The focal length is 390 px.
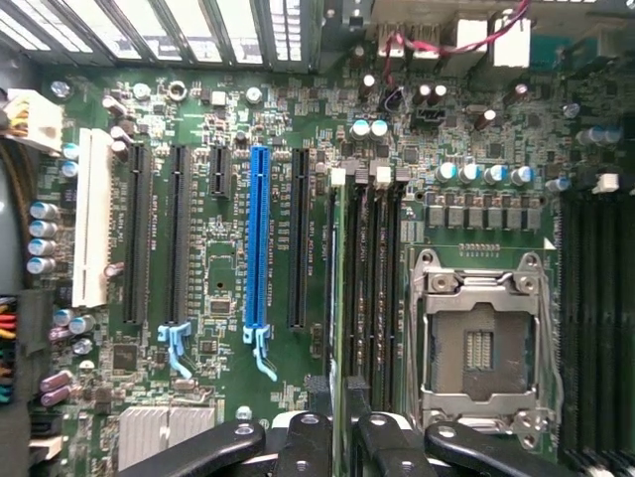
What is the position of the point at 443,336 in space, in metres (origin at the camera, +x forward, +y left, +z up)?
(0.201, -0.065, -0.048)

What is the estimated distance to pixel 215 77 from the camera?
20.5 cm

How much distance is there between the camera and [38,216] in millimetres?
191

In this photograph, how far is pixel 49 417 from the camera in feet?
0.63

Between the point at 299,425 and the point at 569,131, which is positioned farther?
the point at 569,131

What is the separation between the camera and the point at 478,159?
8.20 inches

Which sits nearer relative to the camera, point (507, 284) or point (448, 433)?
point (448, 433)

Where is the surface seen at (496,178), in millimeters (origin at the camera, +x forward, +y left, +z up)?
(201, -93, 33)

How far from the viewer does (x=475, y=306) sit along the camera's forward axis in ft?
0.66

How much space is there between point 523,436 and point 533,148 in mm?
153

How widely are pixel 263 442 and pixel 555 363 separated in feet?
0.59

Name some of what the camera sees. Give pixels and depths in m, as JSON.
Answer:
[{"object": "ram", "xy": [338, 298], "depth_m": 0.190}, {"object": "silver processor socket", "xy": [480, 342], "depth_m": 0.203}]

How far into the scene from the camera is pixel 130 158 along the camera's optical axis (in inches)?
7.56

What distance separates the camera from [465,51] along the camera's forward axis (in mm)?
181

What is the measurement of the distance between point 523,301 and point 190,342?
0.17 metres

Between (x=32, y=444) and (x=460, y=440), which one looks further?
(x=32, y=444)

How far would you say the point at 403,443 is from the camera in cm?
8.7

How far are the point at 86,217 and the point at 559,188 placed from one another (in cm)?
23.9
